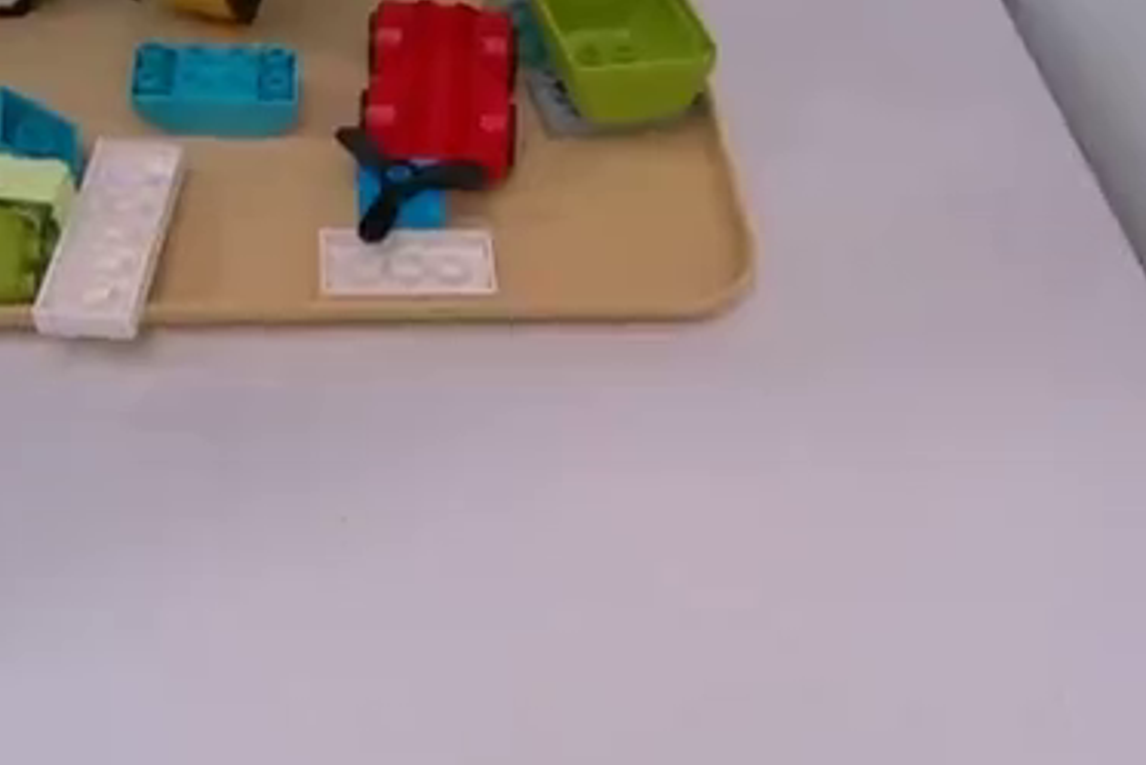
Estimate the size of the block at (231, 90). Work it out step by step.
True span ~ 6.3 cm
Edges: (130, 90), (296, 90)
Span in pixels = 296 - 130 = 166 px
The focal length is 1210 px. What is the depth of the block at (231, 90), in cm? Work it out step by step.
Depth = focal length * true span / span in pixels = 1210 * 6.3 / 166 = 45.9 cm
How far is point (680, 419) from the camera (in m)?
0.45
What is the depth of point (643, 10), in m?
0.52
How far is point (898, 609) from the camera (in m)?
0.42
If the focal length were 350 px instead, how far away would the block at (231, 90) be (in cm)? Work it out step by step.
Depth = focal length * true span / span in pixels = 350 * 6.3 / 166 = 13.3 cm
